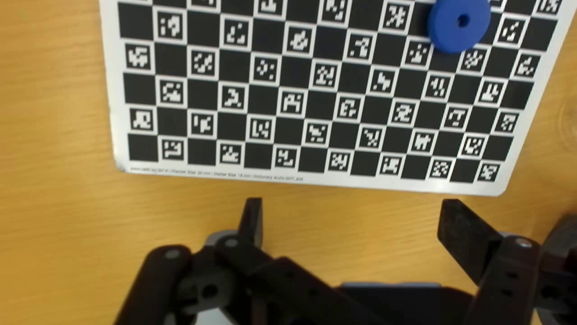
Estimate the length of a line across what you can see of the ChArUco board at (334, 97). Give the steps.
True size ~ 30.0 cm
Opposite edges: (108, 97), (540, 97)
Size in the image = 540 - 108 = 432 px
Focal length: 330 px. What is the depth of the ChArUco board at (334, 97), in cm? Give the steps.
Distance = focal length * true size / size in the image = 330 * 30.0 / 432 = 22.9 cm
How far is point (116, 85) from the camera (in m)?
0.213
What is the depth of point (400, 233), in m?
0.279
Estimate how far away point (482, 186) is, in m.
0.263
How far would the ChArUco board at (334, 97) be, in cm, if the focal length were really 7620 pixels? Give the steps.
Distance = focal length * true size / size in the image = 7620 * 30.0 / 432 = 529.2 cm
